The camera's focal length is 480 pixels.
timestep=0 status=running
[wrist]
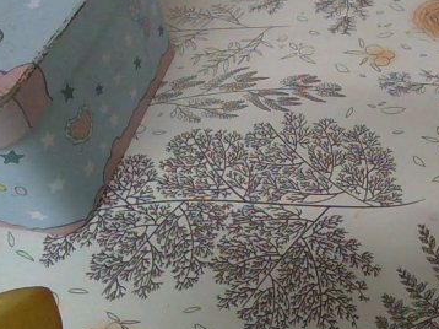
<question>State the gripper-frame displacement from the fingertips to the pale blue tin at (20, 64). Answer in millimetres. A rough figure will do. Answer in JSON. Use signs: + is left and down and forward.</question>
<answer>{"left_mm": 90, "down_mm": -24, "forward_mm": 82}</answer>
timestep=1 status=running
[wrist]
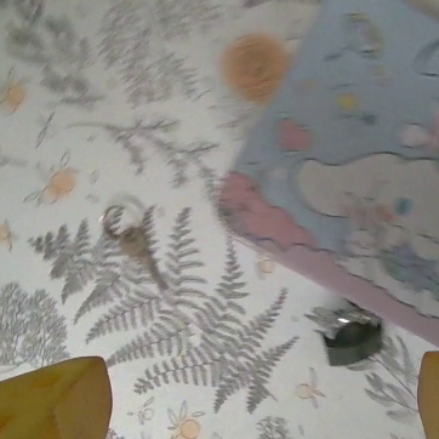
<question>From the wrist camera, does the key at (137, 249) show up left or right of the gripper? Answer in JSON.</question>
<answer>{"result": "left"}</answer>
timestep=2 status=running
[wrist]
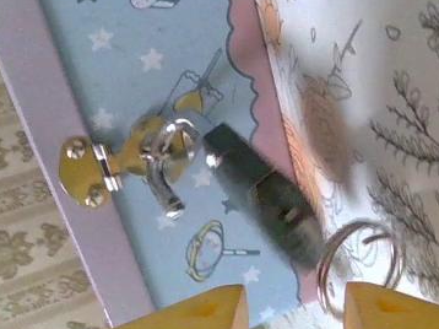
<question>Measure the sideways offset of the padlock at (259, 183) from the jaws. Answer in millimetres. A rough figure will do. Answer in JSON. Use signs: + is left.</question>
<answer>{"left_mm": 9}</answer>
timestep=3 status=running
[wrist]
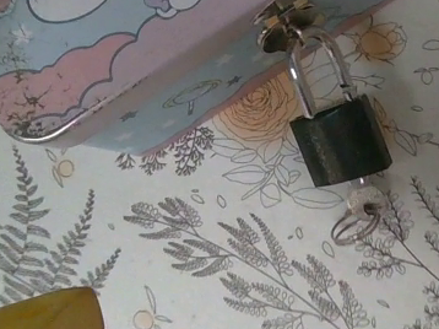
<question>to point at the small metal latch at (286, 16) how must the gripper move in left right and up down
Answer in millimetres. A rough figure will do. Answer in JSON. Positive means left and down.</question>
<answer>{"left_mm": 2, "down_mm": -40}</answer>
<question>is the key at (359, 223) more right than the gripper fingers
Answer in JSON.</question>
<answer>{"result": true}</answer>
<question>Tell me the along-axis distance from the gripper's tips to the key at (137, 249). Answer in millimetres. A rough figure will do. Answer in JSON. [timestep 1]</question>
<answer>{"result_mm": 161}</answer>
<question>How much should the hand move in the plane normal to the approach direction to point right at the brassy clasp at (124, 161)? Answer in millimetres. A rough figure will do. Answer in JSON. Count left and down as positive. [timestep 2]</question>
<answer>{"left_mm": 50, "down_mm": -3}</answer>
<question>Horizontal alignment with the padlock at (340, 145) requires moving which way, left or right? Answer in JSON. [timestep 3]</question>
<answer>{"result": "right"}</answer>
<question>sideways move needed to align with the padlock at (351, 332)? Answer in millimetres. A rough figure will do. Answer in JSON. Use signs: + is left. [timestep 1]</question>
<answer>{"left_mm": -50}</answer>
